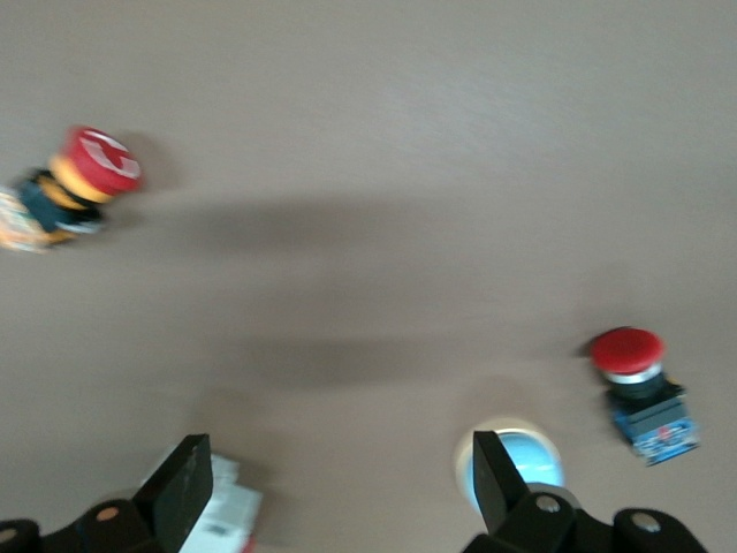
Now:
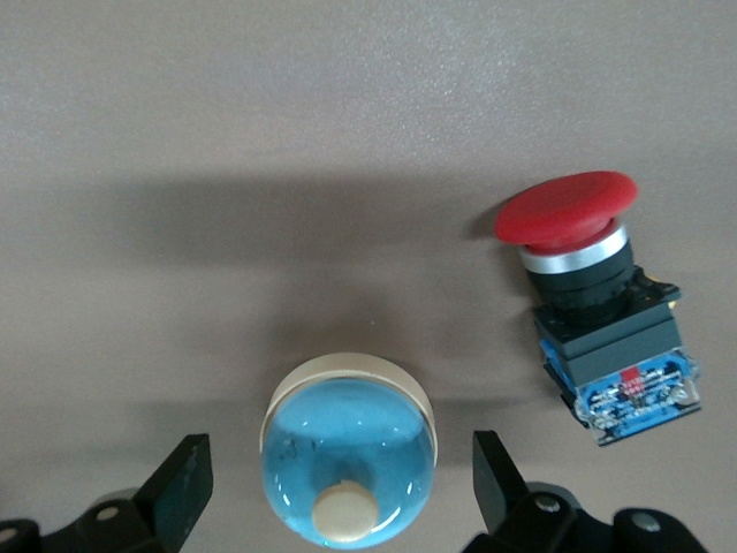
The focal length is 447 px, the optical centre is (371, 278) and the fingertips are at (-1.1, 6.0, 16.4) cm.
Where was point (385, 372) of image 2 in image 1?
[529, 428]
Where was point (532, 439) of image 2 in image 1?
[607, 462]
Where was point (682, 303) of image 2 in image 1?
[687, 388]
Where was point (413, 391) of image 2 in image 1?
[544, 438]
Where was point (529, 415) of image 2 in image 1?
[604, 449]
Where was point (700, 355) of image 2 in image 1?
[698, 415]
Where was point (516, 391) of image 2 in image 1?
[597, 436]
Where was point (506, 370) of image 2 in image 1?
[591, 425]
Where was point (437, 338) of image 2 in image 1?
[554, 408]
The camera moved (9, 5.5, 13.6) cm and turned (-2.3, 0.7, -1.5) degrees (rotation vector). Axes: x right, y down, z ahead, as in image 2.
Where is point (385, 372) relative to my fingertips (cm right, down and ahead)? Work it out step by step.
Same point in image 1: (529, 428)
Lens distortion: small
With the camera's turn undone = (529, 428) rotated by (2.3, -0.7, 1.5) degrees = (517, 412)
Parallax in x = 517 - 385 = 132 px
Pixels from centre = 517 - 371 = 146 px
Depth = (focal length * move right - pixels from centre * move ahead) / parallax = (447 * 9 - 146 * 13.6) / 132 = (4023 - 1985.6) / 132 = 2037.4 / 132 = 15.4 cm
Right of the camera = (x - centre x) * depth / focal length = (385 - 371) * 15.4 / 447 = 0.5 cm
Down from the camera = (y - centre y) * depth / focal length = (372 - 278) * 15.4 / 447 = 3.2 cm
Offset = (right, down, depth) - fingertips = (0.5, 3.2, 15.4) - (-1.1, 6.0, 16.4) = (1.6, -2.8, -1.0) cm
Between the fingers? no
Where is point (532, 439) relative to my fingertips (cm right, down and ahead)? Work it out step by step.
Same point in image 1: (607, 462)
Lens distortion: small
With the camera's turn undone = (607, 462) rotated by (2.3, -0.7, 1.5) degrees = (592, 446)
Parallax in x = 592 - 532 = 60 px
Pixels from centre = 592 - 371 = 221 px
Depth = (focal length * move right - pixels from centre * move ahead) / parallax = (447 * 9 - 221 * 13.6) / 60 = (4023 - 3005.6) / 60 = 1017.4 / 60 = 17.0 cm
Right of the camera = (x - centre x) * depth / focal length = (532 - 371) * 17.0 / 447 = 6.1 cm
Down from the camera = (y - centre y) * depth / focal length = (439 - 278) * 17.0 / 447 = 6.1 cm
Offset = (right, down, depth) - fingertips = (6.1, 6.1, 17.0) - (-1.1, 6.0, 16.4) = (7.2, 0.1, 0.6) cm
Between the fingers? no
